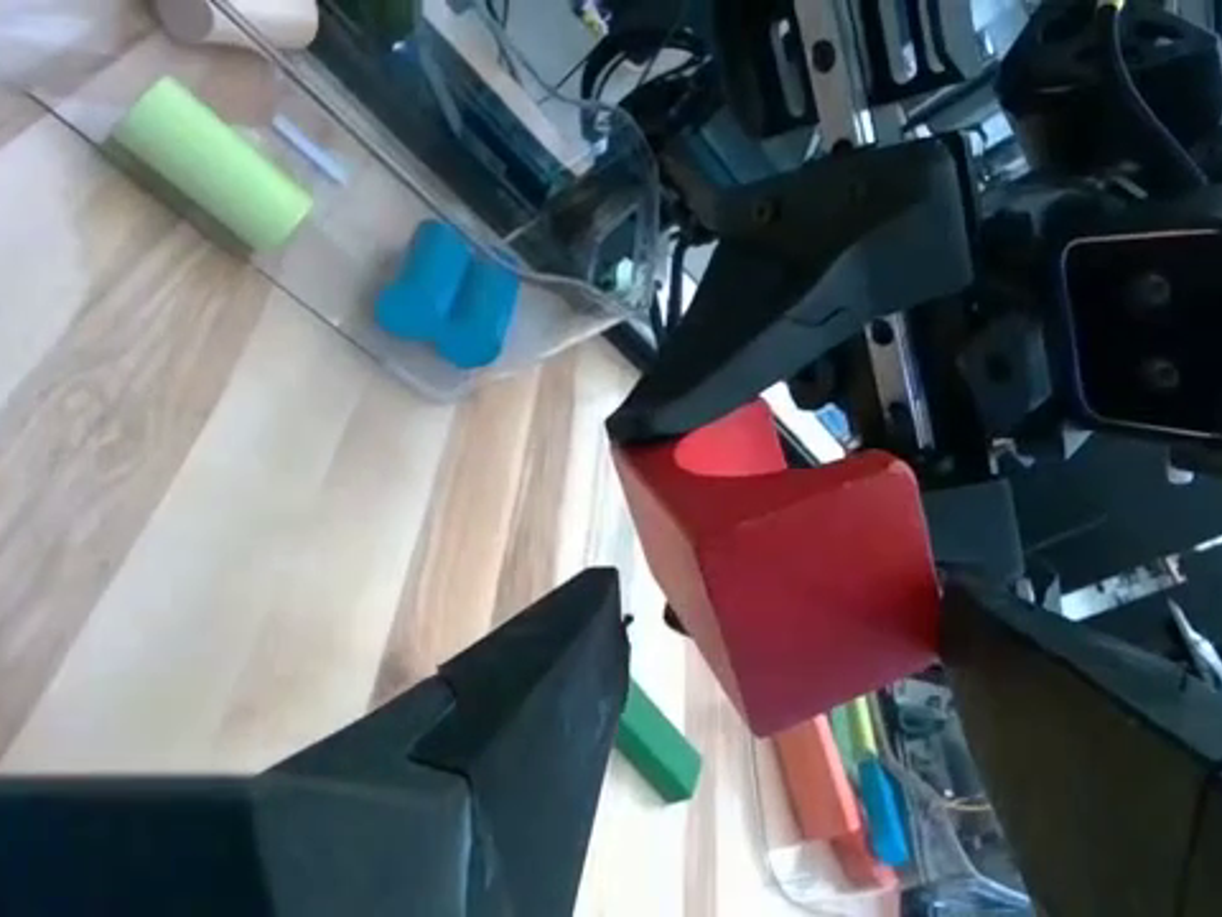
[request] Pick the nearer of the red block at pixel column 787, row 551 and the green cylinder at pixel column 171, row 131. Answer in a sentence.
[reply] Comparing the red block at pixel column 787, row 551 and the green cylinder at pixel column 171, row 131, the smaller distance from the camera belongs to the red block.
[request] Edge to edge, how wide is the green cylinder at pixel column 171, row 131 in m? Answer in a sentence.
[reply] For the green cylinder at pixel column 171, row 131, the width is 0.029m.
